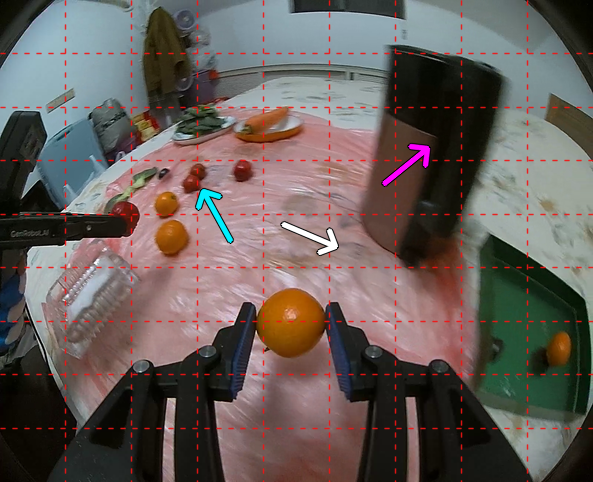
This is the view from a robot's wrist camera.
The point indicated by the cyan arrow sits 14.0 inches from the camera.
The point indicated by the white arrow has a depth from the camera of 10.2 inches.
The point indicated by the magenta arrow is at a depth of 6.5 inches.
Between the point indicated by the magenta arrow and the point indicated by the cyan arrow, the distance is 13.0 inches.
